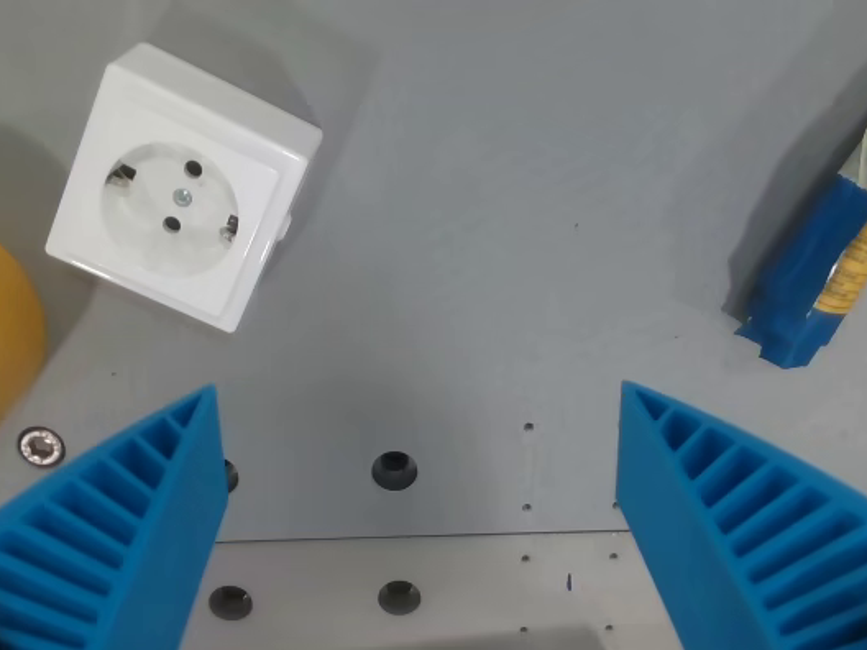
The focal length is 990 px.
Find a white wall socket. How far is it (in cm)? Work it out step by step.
Position in the image: (188, 173)
Edge pixels: (134, 291), (225, 82)
Size in the image = √((225 - 134)² + (291 - 82)²) = 228 px
Actual size ≈ 7.2 cm
Distance from the camera = focal length · actual size / size in the image = 990 · 7.2 / 228 = 31.3 cm
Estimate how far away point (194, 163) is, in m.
0.302
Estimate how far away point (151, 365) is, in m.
0.370
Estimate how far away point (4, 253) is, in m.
0.346
